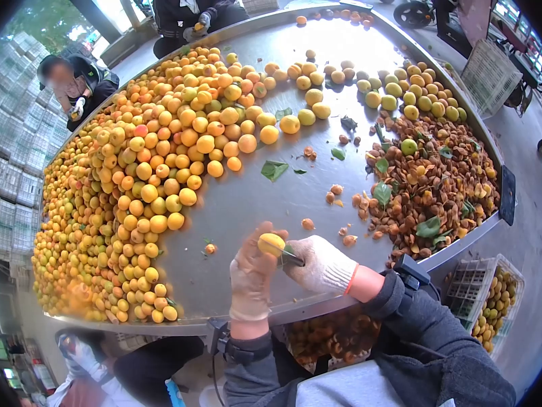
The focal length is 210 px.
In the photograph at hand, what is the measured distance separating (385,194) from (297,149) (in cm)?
22.9

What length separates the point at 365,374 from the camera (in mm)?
220

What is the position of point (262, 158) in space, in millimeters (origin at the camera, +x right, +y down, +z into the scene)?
(-21, -108, 498)

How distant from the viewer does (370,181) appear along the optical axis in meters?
0.429

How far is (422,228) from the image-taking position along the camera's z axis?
0.344 meters

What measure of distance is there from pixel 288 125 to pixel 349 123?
0.514 feet

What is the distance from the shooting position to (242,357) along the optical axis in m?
0.258

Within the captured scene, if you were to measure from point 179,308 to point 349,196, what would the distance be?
1.607 feet

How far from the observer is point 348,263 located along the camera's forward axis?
10.99 inches

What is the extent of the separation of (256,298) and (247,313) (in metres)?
0.031

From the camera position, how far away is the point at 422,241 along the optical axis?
1.119ft

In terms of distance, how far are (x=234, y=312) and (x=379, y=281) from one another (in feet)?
0.722

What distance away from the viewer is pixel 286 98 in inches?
21.11

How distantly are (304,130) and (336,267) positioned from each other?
13.94 inches

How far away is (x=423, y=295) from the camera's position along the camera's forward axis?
9.82 inches

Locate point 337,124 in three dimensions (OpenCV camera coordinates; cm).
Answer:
(17.0, -20.3, 48.8)

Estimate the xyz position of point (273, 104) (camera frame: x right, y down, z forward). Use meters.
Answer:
(0.008, -0.276, 0.536)

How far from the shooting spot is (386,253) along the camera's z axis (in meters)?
0.382
